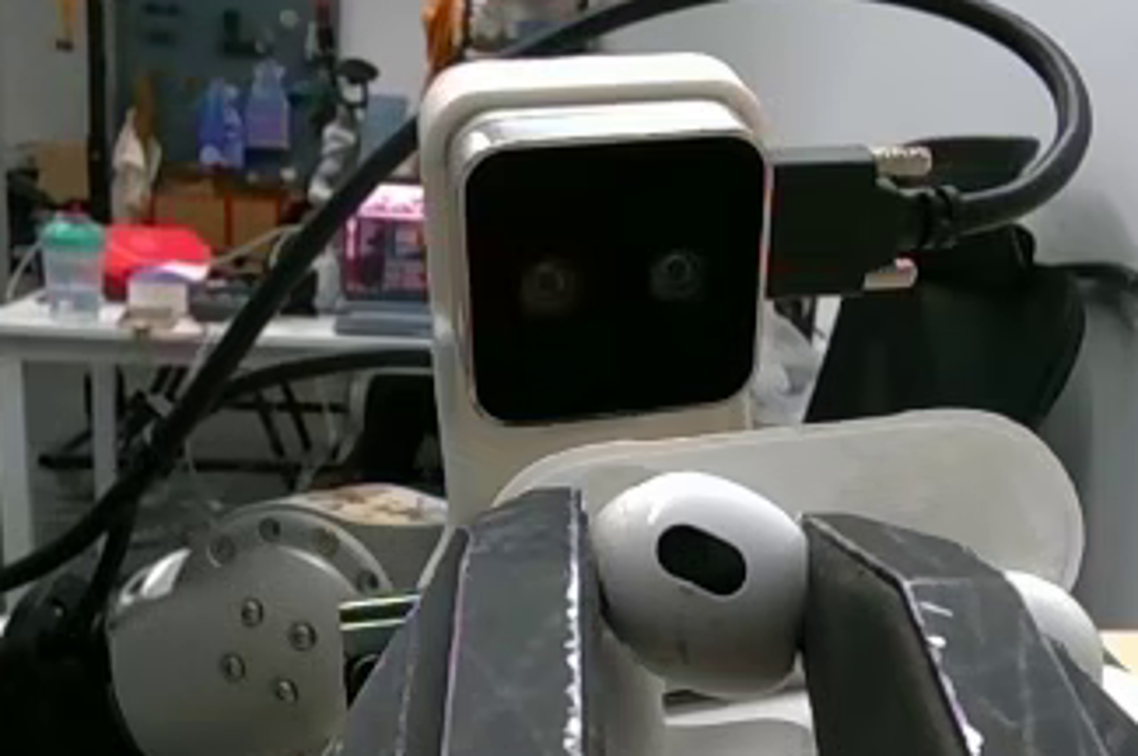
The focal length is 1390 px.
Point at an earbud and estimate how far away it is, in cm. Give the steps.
Pixel: (705, 565)
Endpoints: (700, 474), (700, 691)
Apparent span = 691 - 474 = 217 px
Real span ≈ 1.6 cm
Depth = focal length × real span / apparent span = 1390 × 1.6 / 217 = 10.2 cm
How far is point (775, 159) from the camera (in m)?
0.197
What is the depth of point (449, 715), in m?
0.068
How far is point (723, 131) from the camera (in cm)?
17.3
